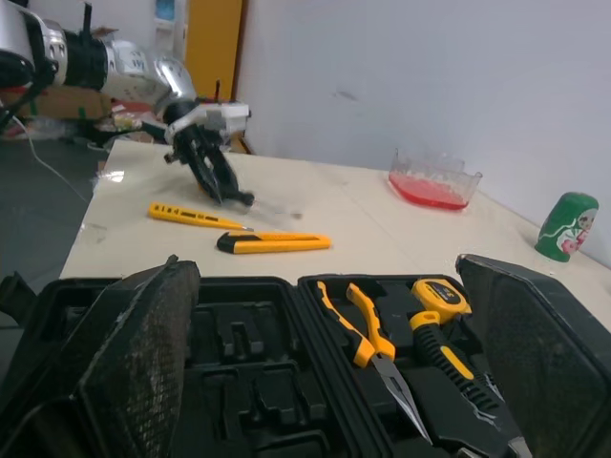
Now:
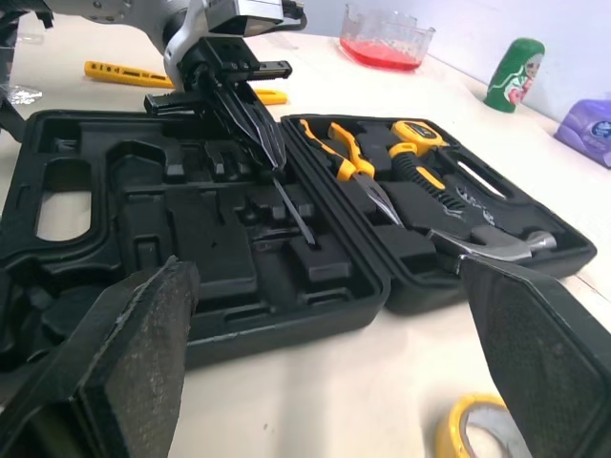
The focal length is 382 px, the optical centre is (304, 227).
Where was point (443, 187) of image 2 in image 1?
[471, 376]
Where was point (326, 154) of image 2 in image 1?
[343, 329]
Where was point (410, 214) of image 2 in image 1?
[436, 419]
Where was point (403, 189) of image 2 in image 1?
[427, 379]
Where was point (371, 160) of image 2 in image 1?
[392, 337]
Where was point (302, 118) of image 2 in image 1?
[319, 280]
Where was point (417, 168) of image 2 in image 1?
[441, 348]
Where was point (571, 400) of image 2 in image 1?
on the gripper
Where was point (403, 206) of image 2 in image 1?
[427, 407]
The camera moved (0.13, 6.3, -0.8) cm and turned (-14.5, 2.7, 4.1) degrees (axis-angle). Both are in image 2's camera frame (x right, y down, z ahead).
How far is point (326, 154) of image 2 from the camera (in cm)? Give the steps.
In image 1: (343, 329)
Lens distortion: small
Corrected for the turn = (343, 329) rotated by (14.5, -2.7, -4.1) degrees = (327, 228)
Disparity in y = 228 - 154 = 74 px
Pixels from centre = 228 - 227 = 1 px
Depth = (focal length * move down - pixels from centre * move ahead) / disparity = (382 * 6.3 - 1 * (-0.8)) / 74 = (2406.6 - (-0.8)) / 74 = 2407.4 / 74 = 32.5 cm
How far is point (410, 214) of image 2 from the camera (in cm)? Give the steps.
In image 1: (436, 419)
Lens distortion: small
Corrected for the turn = (436, 419) rotated by (14.5, -2.7, -4.1) degrees = (415, 300)
Disparity in y = 300 - 214 = 86 px
Pixels from centre = 300 - 227 = 73 px
Depth = (focal length * move down - pixels from centre * move ahead) / disparity = (382 * 6.3 - 73 * (-0.8)) / 86 = (2406.6 - (-58.4)) / 86 = 2465 / 86 = 28.7 cm
